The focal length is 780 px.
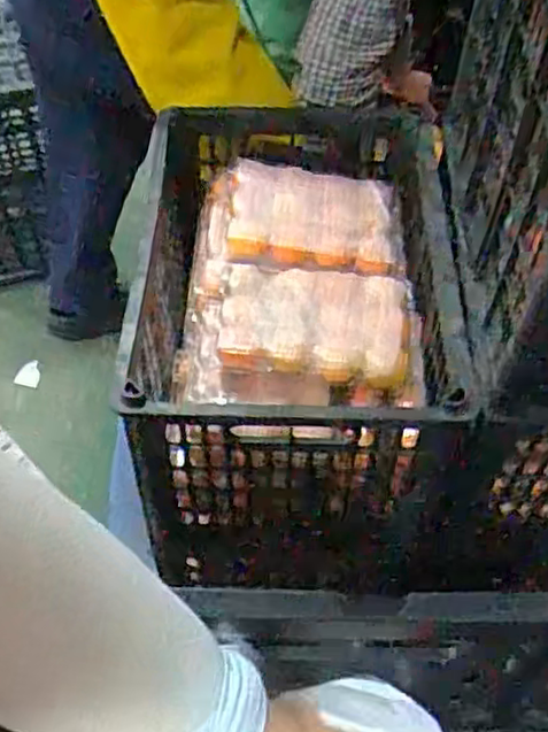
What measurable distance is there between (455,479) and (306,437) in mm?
234

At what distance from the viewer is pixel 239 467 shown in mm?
831

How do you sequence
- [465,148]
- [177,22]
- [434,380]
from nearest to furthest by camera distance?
[434,380] < [465,148] < [177,22]

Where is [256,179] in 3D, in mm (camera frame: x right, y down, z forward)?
(-22, -236, 1013)

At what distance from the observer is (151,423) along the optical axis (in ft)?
2.497

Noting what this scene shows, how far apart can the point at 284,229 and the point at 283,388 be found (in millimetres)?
230

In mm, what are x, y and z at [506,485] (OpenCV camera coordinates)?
(267, 138, 900)

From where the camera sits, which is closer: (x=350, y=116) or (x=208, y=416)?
(x=208, y=416)

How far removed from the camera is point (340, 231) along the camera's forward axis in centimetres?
98.1

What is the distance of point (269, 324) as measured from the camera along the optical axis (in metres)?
0.859

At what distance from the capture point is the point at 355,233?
3.219 feet

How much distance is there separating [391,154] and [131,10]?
0.402 m

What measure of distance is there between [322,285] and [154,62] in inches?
17.89

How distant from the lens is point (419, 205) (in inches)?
38.62

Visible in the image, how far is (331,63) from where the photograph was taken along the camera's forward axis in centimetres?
107.9

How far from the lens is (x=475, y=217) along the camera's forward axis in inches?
35.06

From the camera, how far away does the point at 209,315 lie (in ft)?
2.991

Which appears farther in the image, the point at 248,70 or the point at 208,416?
the point at 248,70

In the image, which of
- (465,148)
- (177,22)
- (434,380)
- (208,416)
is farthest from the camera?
(177,22)

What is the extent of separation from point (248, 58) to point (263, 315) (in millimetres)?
414

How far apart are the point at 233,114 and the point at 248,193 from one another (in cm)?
17.4

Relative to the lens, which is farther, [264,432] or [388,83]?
[388,83]

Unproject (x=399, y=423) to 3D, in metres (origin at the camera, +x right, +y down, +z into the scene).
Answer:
(0.119, 0.055, 0.747)
